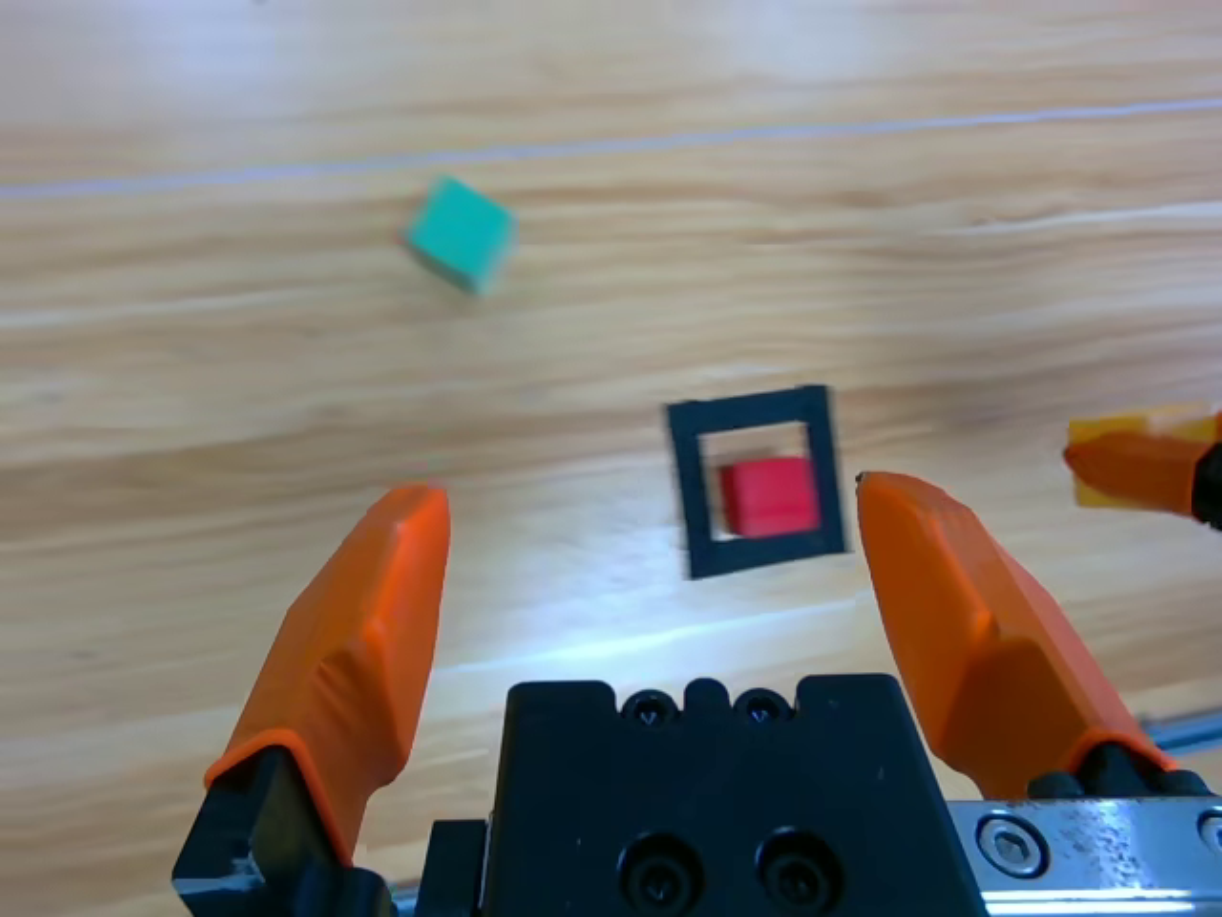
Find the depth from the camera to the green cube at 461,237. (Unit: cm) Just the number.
38.3
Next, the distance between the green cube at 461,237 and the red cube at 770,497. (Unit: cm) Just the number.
21.2
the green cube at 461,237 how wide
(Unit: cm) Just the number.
4.6
